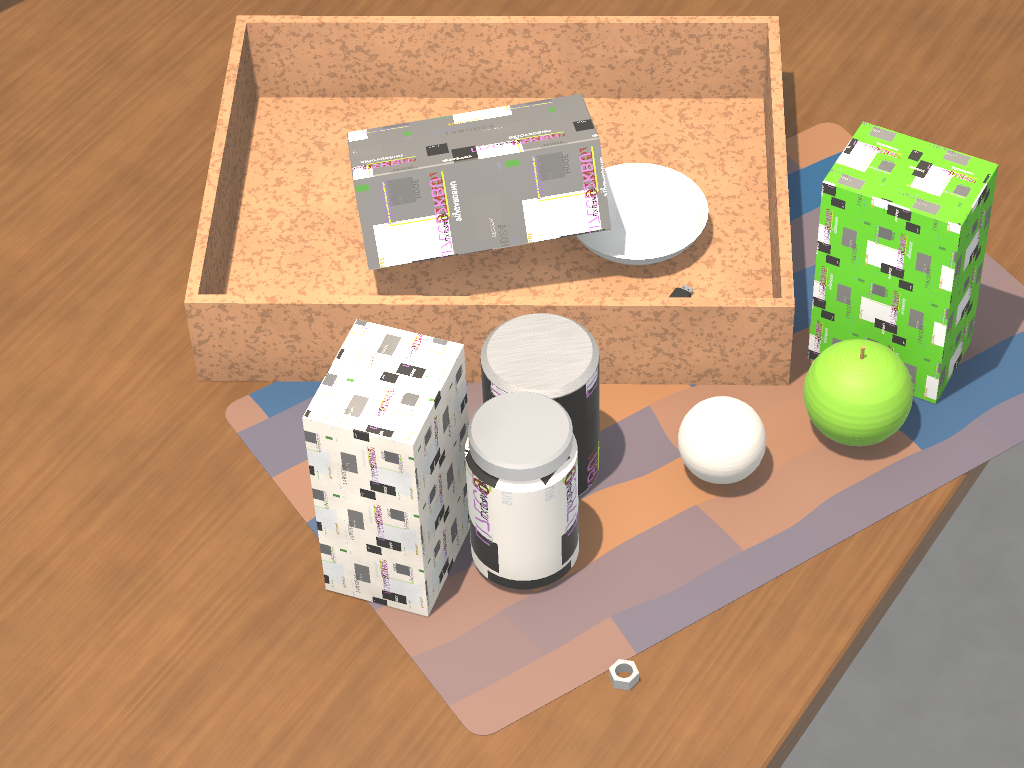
What's the minimum gripper opening that fits around the ball (metres)? Leave out the unit.
0.06
What would you say the width of the jar is (metres)? Leave out the unit.
0.07
For this image, determine the depth of the ball. I need it in metres. Leave out the unit.
1.55
What's the as-the-crow-flies distance from the box at (390, 465) to the jar at (522, 490) (metres)? Leave out the unit.
0.09
